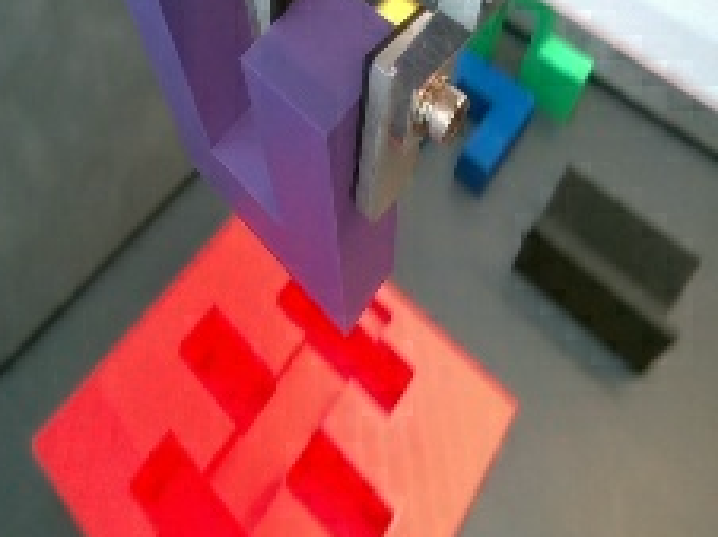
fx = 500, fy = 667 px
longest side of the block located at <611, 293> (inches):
5.1
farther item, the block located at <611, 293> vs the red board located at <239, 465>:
block
